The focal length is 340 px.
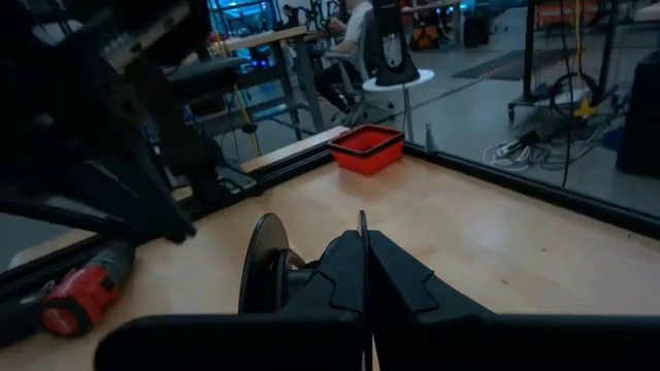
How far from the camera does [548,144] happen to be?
217.0cm

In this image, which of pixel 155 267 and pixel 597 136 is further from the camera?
pixel 597 136

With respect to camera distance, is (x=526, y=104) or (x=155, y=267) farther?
(x=526, y=104)

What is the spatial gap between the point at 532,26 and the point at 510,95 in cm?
79.7

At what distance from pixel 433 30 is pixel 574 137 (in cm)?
395.1

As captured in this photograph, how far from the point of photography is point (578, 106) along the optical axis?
2152mm

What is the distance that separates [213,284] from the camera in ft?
1.432

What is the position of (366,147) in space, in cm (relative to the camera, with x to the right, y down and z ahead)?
(6.9, -8.0, 68.8)

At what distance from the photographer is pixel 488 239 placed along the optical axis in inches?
16.15

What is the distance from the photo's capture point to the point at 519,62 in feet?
13.535

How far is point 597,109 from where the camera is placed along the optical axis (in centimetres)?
213.3

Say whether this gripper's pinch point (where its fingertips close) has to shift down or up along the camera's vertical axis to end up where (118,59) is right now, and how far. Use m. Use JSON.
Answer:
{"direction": "up", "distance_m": 0.075}

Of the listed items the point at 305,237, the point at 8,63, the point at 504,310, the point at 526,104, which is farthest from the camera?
the point at 526,104

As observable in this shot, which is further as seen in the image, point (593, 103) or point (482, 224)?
point (593, 103)

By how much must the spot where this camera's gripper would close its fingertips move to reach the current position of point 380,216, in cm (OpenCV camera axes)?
(5.9, 2.6, 38.9)

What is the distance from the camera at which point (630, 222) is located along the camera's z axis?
375mm

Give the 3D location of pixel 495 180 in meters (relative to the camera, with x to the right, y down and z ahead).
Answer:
(0.251, -0.009, 0.516)

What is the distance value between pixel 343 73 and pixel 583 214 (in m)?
2.792

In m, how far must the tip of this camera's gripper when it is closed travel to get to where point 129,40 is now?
0.137

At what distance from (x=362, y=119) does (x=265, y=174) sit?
2749mm

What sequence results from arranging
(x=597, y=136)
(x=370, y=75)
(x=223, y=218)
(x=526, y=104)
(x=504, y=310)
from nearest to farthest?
(x=504, y=310)
(x=223, y=218)
(x=597, y=136)
(x=526, y=104)
(x=370, y=75)

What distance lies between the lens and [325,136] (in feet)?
2.782

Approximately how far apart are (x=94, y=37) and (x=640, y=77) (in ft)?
6.970

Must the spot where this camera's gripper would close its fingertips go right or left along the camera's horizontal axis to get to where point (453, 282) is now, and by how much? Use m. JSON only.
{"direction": "right", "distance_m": 0.120}

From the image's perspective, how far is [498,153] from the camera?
221.8 cm

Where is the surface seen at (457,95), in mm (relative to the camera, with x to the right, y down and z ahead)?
(1321, -972, 3543)

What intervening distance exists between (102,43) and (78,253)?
0.551m
